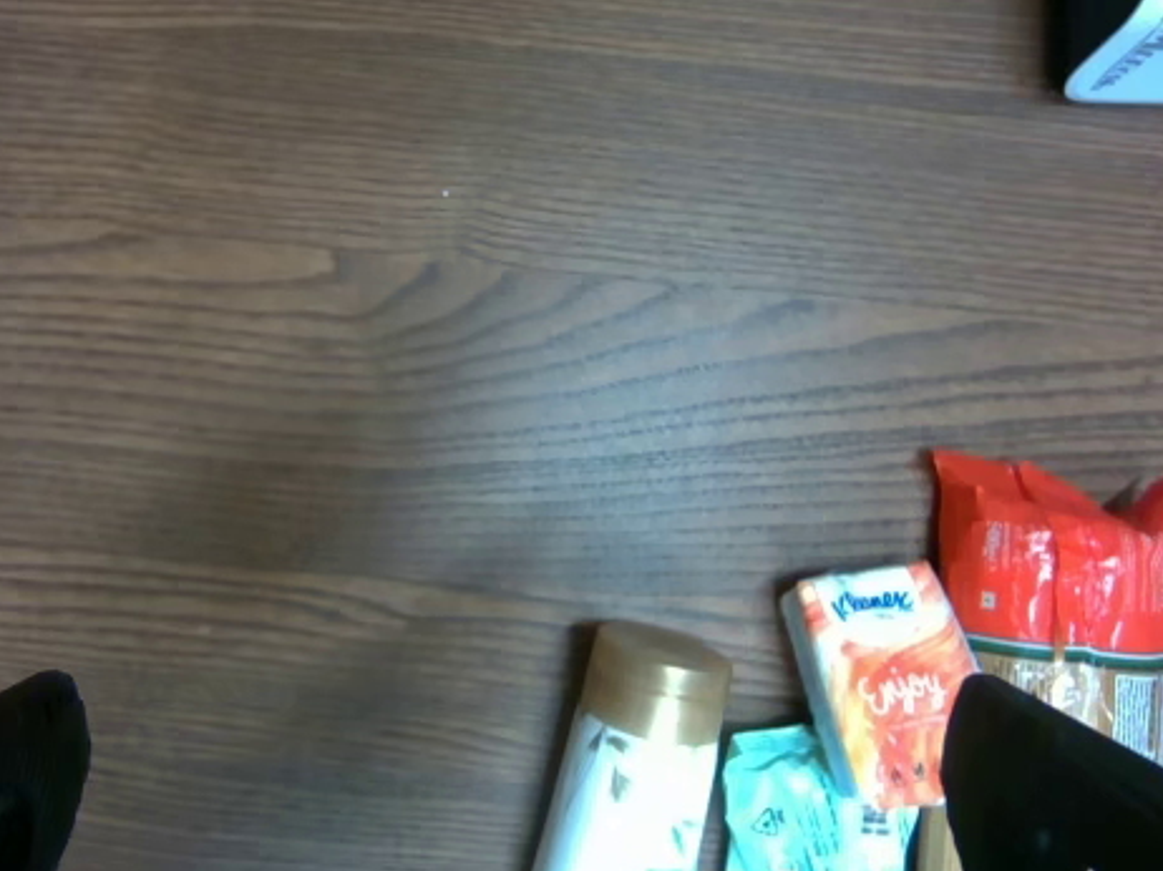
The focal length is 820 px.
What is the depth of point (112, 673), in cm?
30.0
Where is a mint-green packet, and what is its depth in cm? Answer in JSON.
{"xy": [811, 837], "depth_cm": 27.9}
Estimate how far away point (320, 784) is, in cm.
30.1
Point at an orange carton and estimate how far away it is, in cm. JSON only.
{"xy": [879, 640], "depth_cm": 28.0}
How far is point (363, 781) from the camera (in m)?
0.301
